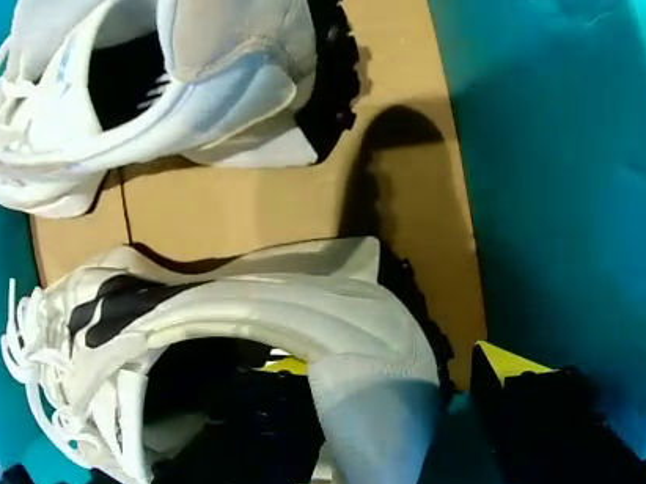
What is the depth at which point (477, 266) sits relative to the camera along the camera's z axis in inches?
6.55

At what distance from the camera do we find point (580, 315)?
6.9 cm

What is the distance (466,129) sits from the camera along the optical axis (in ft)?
0.463

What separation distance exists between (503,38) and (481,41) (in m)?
0.019

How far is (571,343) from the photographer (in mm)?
75

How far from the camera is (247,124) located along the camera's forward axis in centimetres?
10.9

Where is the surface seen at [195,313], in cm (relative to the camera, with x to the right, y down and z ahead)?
(-3.7, 2.0, 8.9)

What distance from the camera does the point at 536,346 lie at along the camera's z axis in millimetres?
102

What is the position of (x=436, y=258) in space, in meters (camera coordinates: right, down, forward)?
(0.060, 0.009, 0.169)

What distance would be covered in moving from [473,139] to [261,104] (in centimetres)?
9.4

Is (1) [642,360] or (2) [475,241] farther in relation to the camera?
(2) [475,241]

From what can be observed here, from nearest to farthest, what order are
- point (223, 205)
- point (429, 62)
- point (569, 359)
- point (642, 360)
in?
point (642, 360), point (569, 359), point (429, 62), point (223, 205)

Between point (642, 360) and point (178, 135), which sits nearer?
point (642, 360)

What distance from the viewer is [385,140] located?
6.44 inches

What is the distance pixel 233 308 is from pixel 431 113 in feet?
0.447

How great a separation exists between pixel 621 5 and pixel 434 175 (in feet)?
0.443

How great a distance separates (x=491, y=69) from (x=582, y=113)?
0.181 feet

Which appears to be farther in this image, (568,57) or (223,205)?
(223,205)

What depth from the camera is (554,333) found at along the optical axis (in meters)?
0.087

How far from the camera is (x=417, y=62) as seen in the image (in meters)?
0.154

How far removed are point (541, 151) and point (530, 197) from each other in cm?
1.9

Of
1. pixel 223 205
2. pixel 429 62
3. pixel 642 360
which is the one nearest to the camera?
pixel 642 360

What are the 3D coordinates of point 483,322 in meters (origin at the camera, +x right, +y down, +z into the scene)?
(0.090, 0.048, 0.170)
